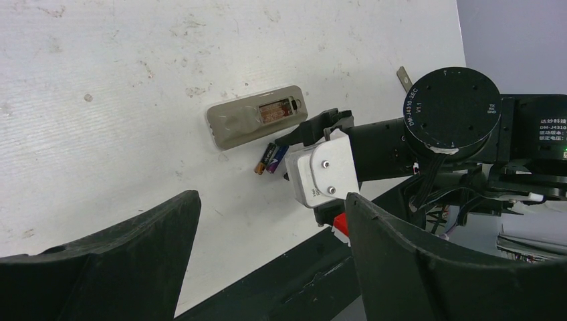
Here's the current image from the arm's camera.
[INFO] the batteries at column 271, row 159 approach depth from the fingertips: 15.6 cm
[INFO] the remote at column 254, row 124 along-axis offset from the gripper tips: 16.6 cm
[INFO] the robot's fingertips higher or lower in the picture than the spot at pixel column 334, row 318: higher
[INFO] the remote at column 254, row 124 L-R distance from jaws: left: 2.9 cm
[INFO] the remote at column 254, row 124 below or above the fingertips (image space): above
